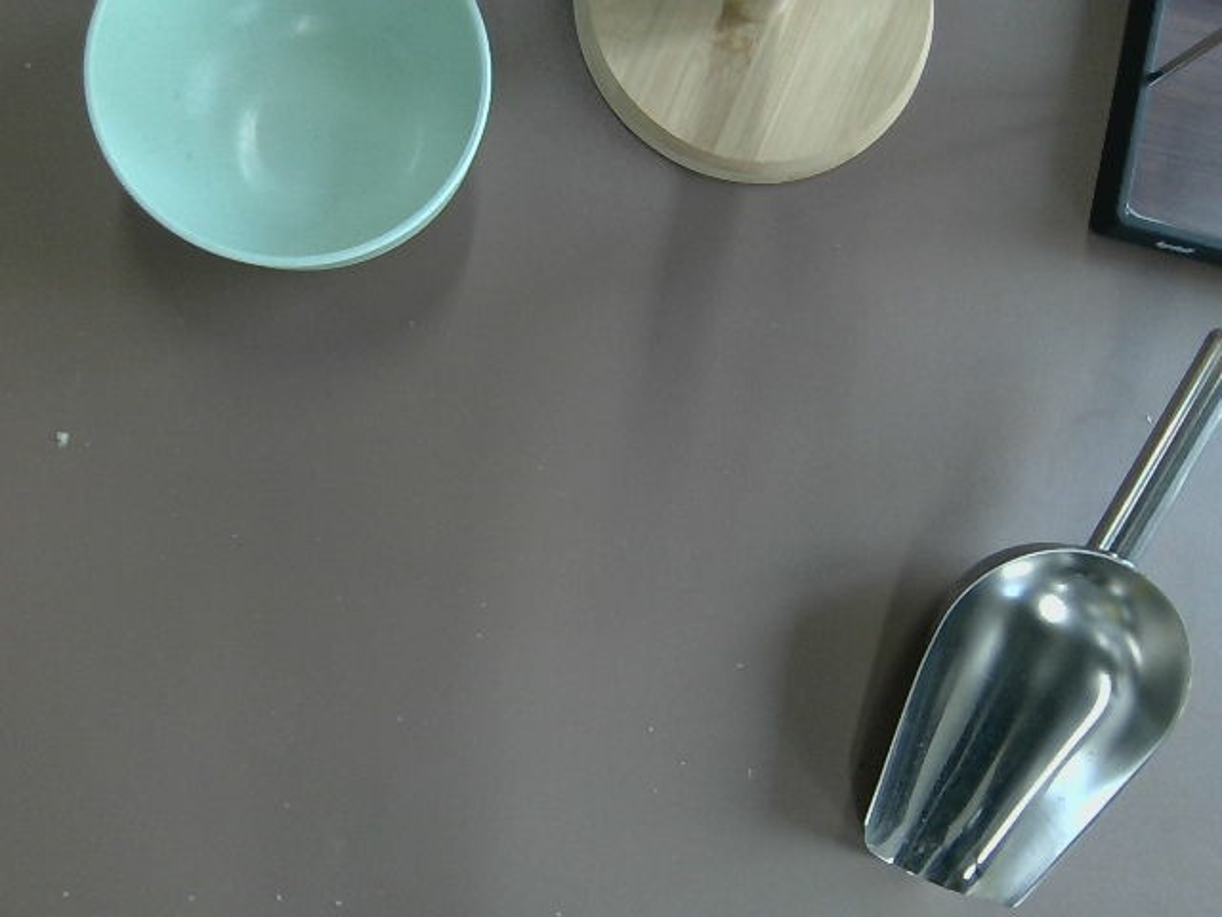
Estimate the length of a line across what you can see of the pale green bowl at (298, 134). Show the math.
Physical size ~ 12.6 cm
Edge pixels: (96, 134), (480, 134)
Apparent size = 480 - 96 = 384 px
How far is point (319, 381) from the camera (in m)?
0.349
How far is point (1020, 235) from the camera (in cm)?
37.6
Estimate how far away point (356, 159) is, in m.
0.346
